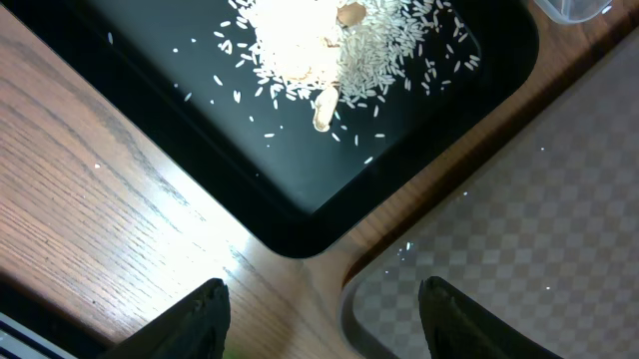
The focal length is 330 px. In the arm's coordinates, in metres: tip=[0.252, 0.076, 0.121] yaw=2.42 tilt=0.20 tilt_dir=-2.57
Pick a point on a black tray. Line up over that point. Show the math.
Black tray: pixel (298, 188)
Where the gripper would land: (310, 179)
Offset right in the image ~ -0.008 m
Offset up in the image ~ -0.007 m
Image right, in the arm's axes = (cos(yaw), sin(yaw)) = (cos(2.42), sin(2.42)) = (-0.751, 0.661)
Image up, in the arm's axes = (-sin(yaw), cos(yaw)) = (-0.661, -0.751)
Move = offset right * image right + offset up * image up = -0.008 * (-0.751, 0.661) + (-0.007) * (-0.661, -0.751) = (0.011, 0.000) m
Target = tip + move = (0.252, 0.076) + (0.011, 0.000) = (0.263, 0.076) m
Distance to move = sqrt(0.011**2 + 0.000**2) = 0.011 m
Already lined up (within 0.02 m)? 0.011 < 0.02, so yes
